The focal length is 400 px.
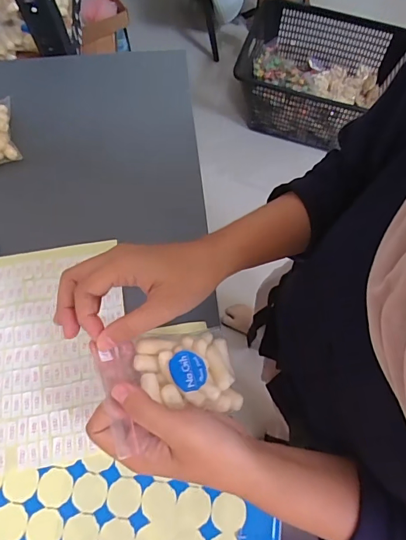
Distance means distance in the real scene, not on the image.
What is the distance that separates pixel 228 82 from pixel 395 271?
177.4 cm

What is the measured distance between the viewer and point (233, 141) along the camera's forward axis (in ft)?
5.89

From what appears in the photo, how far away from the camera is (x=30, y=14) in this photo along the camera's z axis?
1.680ft

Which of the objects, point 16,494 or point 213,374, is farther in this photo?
point 16,494

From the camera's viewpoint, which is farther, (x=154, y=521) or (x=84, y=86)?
(x=84, y=86)

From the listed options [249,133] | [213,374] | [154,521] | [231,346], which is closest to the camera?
[213,374]

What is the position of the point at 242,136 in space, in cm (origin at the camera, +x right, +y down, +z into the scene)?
(17.9, -60.8, 178.6)

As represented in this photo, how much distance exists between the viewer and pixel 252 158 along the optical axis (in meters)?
1.85

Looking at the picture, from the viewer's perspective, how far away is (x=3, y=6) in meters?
0.60

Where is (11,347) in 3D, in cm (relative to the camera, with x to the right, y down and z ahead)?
(-18.7, 7.5, 41.8)

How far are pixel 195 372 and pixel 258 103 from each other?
51.77 inches

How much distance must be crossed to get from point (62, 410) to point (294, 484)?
0.22 metres

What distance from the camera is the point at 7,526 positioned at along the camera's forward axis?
365 millimetres

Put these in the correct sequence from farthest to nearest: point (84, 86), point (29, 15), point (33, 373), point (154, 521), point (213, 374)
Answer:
1. point (84, 86)
2. point (29, 15)
3. point (33, 373)
4. point (154, 521)
5. point (213, 374)

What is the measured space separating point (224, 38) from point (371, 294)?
196.9 centimetres

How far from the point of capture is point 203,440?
26.0cm

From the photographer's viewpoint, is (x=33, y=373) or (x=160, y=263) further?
(x=33, y=373)

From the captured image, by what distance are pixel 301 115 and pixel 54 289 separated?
48.77 inches

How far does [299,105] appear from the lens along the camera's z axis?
1.37m

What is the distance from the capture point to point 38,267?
44.5 centimetres

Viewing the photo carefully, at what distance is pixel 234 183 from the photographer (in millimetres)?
1898

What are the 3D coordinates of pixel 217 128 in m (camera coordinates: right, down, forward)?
(0.063, -0.632, 1.753)

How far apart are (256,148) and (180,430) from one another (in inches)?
67.80
